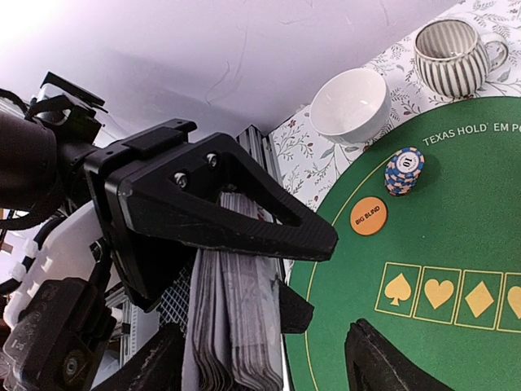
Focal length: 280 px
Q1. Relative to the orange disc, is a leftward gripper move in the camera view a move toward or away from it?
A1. Away from

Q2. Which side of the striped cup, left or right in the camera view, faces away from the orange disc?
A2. Right

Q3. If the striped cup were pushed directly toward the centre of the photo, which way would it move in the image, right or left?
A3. Left

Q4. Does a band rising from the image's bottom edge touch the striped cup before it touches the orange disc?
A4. No

